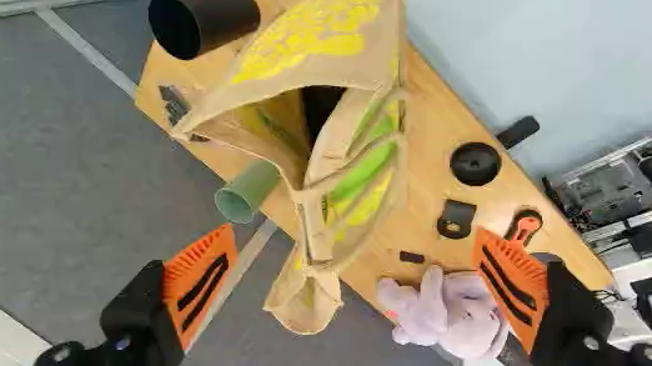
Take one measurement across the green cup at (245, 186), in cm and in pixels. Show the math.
Physical size: about 7.6 cm
Edge pixels: (236, 176), (260, 204)
Size in the image = sqrt((260 - 236)^2 + (204 - 176)^2) = 37 px
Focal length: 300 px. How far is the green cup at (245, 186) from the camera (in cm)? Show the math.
Distance = focal length * physical size / size in the image = 300 * 7.6 / 37 = 61.6 cm
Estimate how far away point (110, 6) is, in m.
0.935
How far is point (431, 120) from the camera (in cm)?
56.2
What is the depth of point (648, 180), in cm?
96.6
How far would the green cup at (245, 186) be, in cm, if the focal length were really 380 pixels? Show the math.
Distance = focal length * physical size / size in the image = 380 * 7.6 / 37 = 78.1 cm
